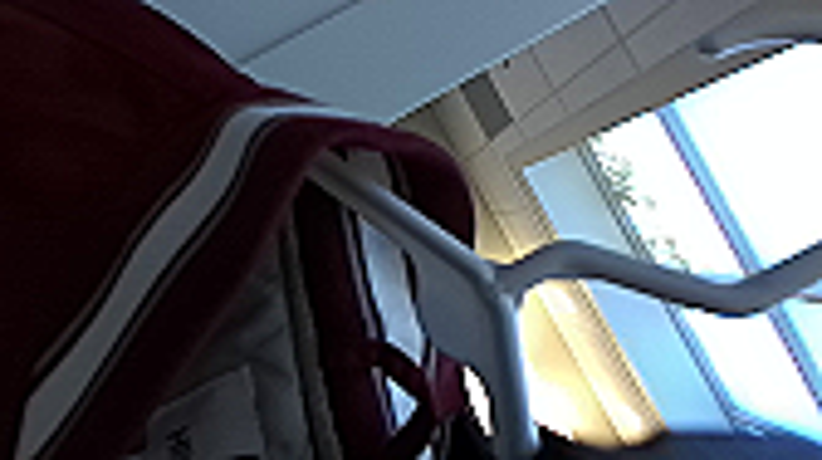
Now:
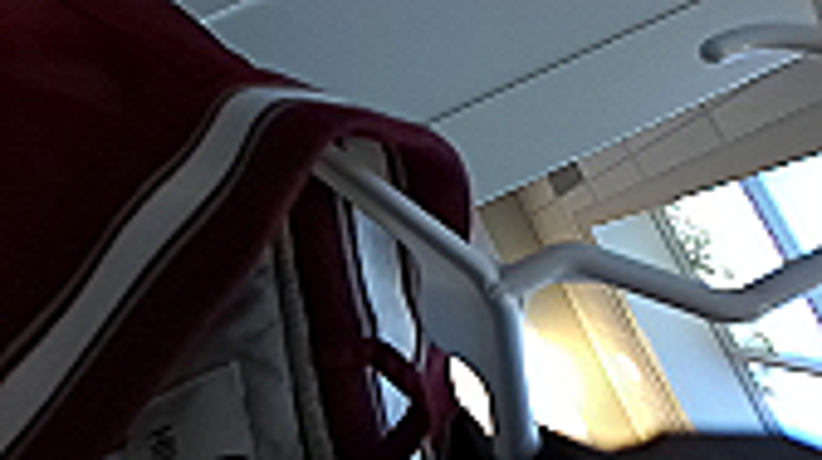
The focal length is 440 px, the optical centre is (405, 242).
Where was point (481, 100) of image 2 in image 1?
[322, 21]
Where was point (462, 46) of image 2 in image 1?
out of view
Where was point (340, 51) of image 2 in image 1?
out of view
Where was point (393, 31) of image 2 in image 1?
out of view
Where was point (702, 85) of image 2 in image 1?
out of view
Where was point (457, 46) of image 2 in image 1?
out of view
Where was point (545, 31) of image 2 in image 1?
out of view
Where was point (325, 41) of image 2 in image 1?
out of view
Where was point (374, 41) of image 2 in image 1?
out of view
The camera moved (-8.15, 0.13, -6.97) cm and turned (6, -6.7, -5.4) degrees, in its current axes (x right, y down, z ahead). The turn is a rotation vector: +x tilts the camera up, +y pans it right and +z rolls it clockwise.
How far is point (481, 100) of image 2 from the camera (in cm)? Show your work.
In image 1: (322, 21)
Lens distortion: small
Corrected for the turn = (322, 21) rotated by (-6, 6.7, 5.4) degrees = (395, 74)
Shift in x = 395 - 481 = -86 px
Pixels from centre = 395 - 405 = -10 px
Depth = (focal length × move right - pixels from centre × move ahead) / shift = (440 × (-8.15) - (-10) × (-6.97)) / (-86) = (-3586 - 69.7) / (-86) = -3655.7 / (-86) = 42.5 cm
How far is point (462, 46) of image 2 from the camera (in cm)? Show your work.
In image 1: out of view, so can't triangulate
Depth by eye ≈ 40.7 cm
